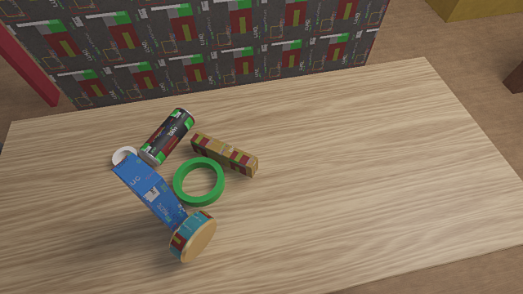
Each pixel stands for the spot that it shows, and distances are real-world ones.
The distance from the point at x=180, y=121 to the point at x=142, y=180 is 26.1 cm.
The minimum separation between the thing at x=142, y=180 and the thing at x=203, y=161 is 1.7 cm.
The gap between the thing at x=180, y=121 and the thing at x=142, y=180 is 8.4 cm.
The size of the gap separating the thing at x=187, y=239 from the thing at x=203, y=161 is 3.0 cm.
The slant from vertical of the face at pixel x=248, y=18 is 0°.
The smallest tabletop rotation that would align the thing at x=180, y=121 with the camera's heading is 28°.
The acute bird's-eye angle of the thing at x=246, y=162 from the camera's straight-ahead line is 62°.
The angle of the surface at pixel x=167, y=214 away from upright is 0°.
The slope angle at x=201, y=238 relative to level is 90°.
